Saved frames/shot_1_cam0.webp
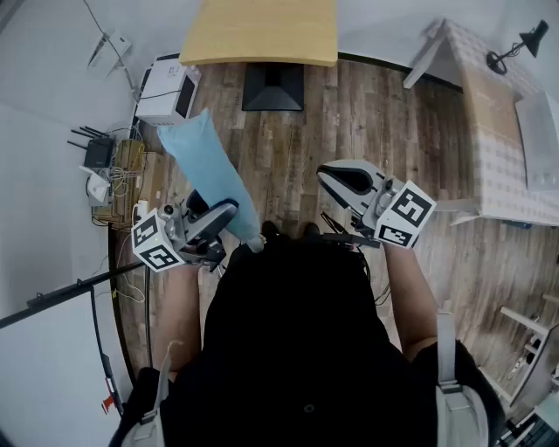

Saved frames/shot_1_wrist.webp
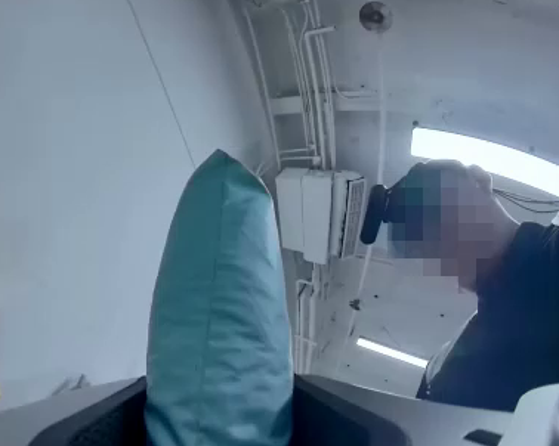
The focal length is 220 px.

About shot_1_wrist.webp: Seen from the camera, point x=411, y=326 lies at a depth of three hundred fifteen centimetres.
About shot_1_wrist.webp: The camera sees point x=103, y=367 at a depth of eighty-seven centimetres.
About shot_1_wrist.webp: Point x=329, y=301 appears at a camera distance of three hundred ninety-four centimetres.
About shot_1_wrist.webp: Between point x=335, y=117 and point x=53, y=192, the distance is two hundred twenty centimetres.
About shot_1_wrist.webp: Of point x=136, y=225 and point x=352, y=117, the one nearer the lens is point x=136, y=225.
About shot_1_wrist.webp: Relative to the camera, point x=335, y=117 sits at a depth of two hundred nine centimetres.
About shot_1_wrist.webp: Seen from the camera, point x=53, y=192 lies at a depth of sixty-seven centimetres.
